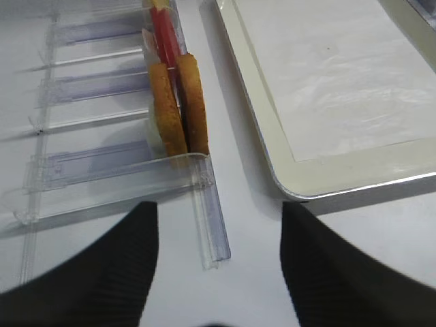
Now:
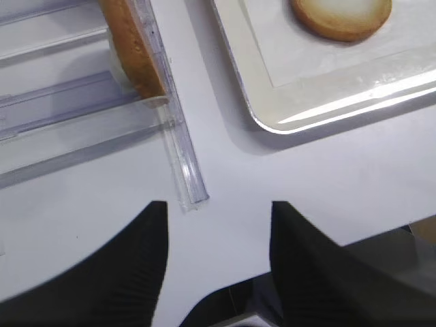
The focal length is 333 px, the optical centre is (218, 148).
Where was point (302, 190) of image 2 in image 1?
hidden
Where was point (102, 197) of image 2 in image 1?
hidden
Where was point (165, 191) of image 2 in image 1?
[190, 247]
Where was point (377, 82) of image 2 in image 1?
[392, 164]
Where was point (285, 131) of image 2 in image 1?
[308, 196]
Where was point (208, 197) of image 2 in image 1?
[229, 256]
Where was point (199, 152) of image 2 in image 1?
[224, 213]
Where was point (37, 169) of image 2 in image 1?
[75, 217]
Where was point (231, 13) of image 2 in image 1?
[260, 102]
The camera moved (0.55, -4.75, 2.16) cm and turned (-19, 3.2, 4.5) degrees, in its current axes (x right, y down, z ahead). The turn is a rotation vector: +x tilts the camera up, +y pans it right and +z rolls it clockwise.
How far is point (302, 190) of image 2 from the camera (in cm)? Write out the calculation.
In image 1: hidden, so can't triangulate
Depth by eye ≈ 28.6 cm
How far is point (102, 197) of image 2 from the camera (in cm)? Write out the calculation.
In image 1: hidden, so can't triangulate
Depth by eye ≈ 28.4 cm
